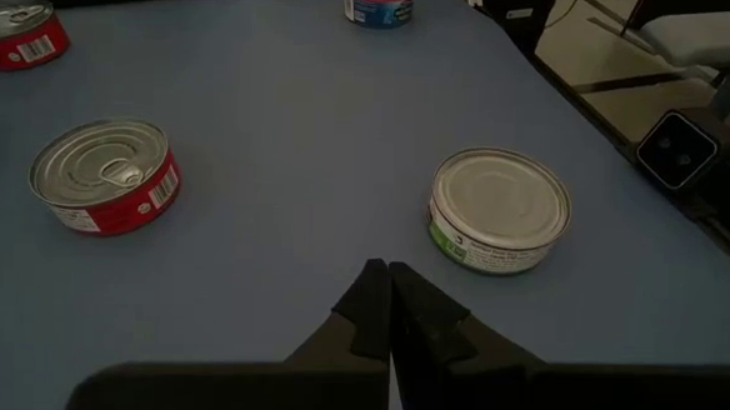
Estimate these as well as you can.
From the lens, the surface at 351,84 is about 15 in away.
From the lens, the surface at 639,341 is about 9 in away.
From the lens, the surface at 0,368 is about 8 in away.
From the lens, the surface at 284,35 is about 17 in away.
